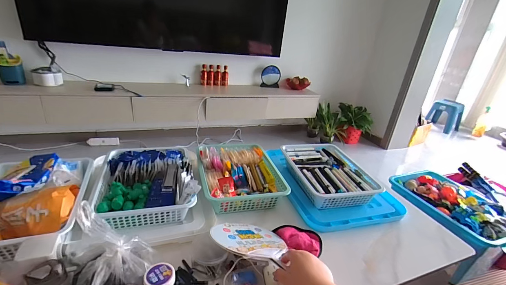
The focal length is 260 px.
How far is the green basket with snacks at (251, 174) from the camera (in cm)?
87.6
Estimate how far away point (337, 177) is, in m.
0.916
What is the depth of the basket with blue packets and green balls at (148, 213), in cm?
76.3
